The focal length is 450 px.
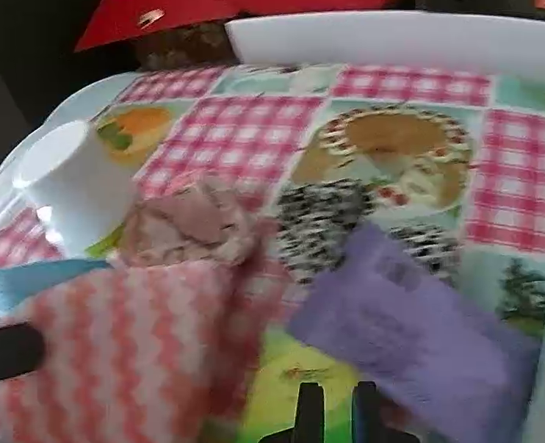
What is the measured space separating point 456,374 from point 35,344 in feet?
0.507

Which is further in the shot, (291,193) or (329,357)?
(291,193)

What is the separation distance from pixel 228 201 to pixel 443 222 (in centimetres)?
12.0

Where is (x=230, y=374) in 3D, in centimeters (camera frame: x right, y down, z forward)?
(-2.1, 7.1, 20.3)

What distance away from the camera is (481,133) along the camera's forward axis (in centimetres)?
26.5

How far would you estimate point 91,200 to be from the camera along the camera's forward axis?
212 millimetres

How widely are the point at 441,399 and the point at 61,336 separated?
0.143 m

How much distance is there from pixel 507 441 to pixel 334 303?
8.2cm

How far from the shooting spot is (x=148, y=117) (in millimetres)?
402

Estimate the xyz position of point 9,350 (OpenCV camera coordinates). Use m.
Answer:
(-0.094, 0.041, 0.134)

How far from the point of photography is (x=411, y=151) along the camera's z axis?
0.892 ft

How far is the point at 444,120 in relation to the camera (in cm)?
28.1

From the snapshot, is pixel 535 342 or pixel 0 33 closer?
pixel 535 342

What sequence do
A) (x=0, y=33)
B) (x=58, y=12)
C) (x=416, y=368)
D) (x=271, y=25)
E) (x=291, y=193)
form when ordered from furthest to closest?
1. (x=58, y=12)
2. (x=0, y=33)
3. (x=271, y=25)
4. (x=291, y=193)
5. (x=416, y=368)

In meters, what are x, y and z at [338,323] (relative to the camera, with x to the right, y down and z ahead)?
(0.024, 0.037, 0.158)

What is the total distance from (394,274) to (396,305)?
0.013 m

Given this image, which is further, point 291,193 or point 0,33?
point 0,33

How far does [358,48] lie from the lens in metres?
0.398

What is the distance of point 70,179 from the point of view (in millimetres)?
201

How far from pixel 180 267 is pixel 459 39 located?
30.3cm

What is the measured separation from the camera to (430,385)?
14.4cm

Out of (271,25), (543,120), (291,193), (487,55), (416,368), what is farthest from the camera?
(271,25)

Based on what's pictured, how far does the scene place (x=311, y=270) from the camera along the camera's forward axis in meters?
0.196
